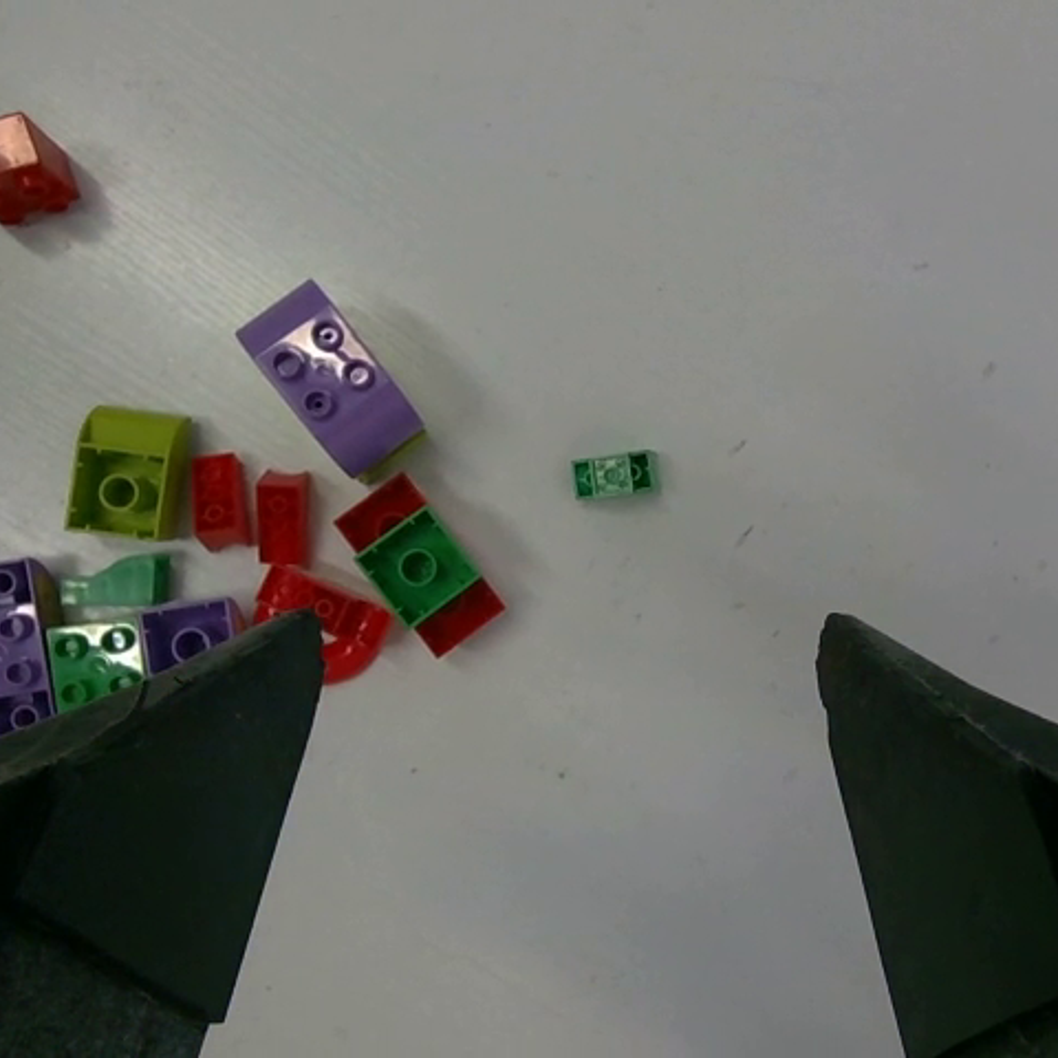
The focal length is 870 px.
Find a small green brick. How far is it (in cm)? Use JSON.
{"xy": [415, 563], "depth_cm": 30.7}
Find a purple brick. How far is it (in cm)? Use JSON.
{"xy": [303, 342], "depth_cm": 27.9}
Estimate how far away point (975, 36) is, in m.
0.38
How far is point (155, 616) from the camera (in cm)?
30.6
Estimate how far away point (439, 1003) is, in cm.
34.0
